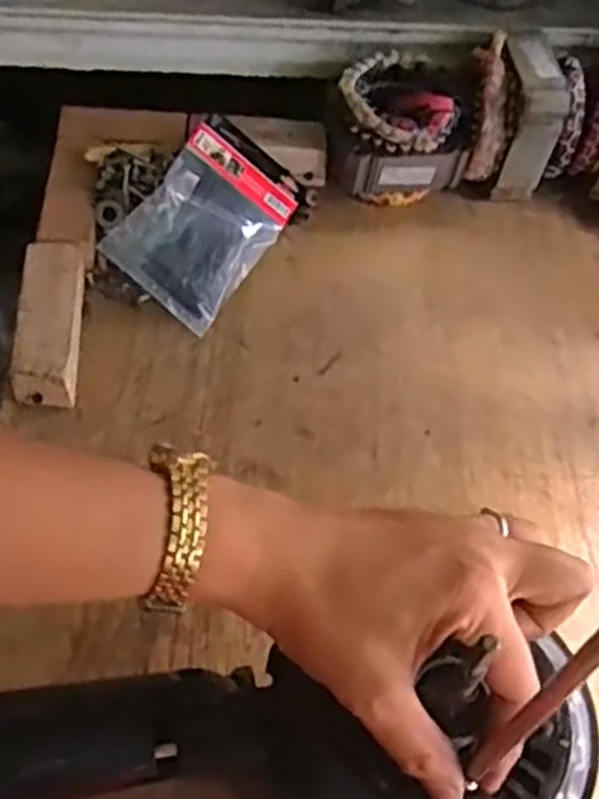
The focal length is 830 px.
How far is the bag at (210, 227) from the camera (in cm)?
65.0
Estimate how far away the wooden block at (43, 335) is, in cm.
59.2
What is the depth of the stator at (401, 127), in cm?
69.2
